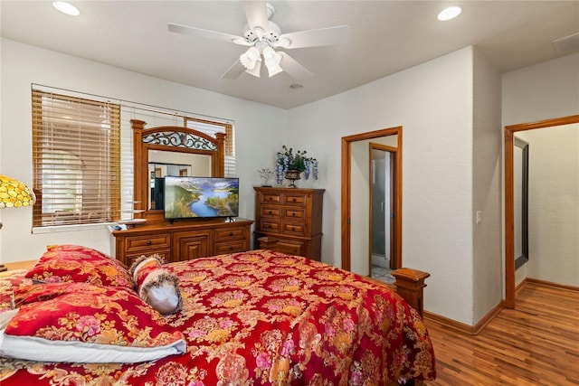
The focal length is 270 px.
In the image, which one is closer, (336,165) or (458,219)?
(458,219)

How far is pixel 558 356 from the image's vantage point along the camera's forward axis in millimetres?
2260

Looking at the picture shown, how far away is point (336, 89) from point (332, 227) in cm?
199

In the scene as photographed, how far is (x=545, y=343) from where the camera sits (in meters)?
2.46

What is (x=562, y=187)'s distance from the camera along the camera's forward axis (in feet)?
12.8

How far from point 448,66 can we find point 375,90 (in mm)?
867

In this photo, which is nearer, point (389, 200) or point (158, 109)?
point (158, 109)

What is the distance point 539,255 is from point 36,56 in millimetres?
6793

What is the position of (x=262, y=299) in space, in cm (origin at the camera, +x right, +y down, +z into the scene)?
(-15, 61, 155)

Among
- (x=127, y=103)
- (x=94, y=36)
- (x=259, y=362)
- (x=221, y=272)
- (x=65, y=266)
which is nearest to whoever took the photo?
(x=259, y=362)

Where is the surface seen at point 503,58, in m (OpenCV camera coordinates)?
(2.28, -1.44, 2.91)

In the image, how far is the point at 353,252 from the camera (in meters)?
4.02

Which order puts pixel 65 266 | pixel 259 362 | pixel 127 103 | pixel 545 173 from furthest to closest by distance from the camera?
pixel 545 173 > pixel 127 103 > pixel 65 266 > pixel 259 362

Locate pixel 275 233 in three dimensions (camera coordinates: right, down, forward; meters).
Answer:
(-0.21, 0.61, 4.09)

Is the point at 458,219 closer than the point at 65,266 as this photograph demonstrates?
No

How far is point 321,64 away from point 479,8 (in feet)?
4.81

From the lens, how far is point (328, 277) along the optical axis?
1943mm

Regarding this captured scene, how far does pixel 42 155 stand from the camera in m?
2.76

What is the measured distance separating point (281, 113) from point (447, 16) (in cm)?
295

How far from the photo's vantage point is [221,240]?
11.6ft

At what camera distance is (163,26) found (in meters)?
2.38

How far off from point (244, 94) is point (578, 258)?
523cm

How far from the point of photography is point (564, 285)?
383 cm
